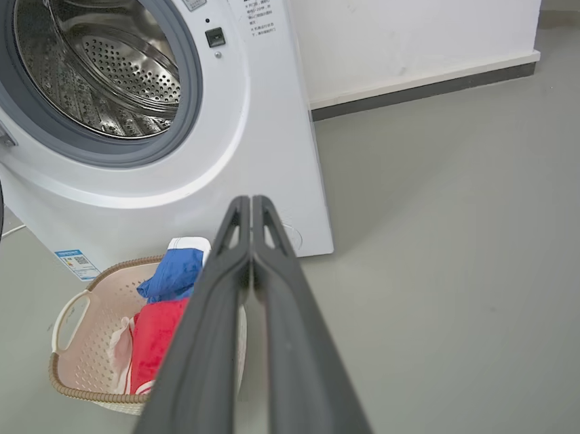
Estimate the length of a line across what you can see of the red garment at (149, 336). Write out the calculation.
Physical size: about 13.9 cm
Endpoints: (130, 383), (164, 301)
Apparent size = sqrt((164 - 130)^2 + (383 - 301)^2) = 89 px
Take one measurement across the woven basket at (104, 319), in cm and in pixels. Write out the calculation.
Physical size: about 23.6 cm
Endpoints: (96, 403), (110, 268)
Apparent size = sqrt((110 - 96)^2 + (403 - 268)^2) = 136 px
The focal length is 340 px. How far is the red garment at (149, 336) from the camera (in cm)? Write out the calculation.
Distance from the camera = focal length * physical size / apparent size = 340 * 13.9 / 89 = 53.1 cm
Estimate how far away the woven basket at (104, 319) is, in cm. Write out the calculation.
Distance from the camera = focal length * physical size / apparent size = 340 * 23.6 / 136 = 59.0 cm
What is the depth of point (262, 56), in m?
0.433
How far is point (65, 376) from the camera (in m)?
0.511
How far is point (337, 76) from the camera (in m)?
1.042
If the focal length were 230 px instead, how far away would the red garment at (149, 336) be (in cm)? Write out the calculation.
Distance from the camera = focal length * physical size / apparent size = 230 * 13.9 / 89 = 35.9 cm
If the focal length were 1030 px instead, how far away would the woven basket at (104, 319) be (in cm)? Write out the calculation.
Distance from the camera = focal length * physical size / apparent size = 1030 * 23.6 / 136 = 178.7 cm
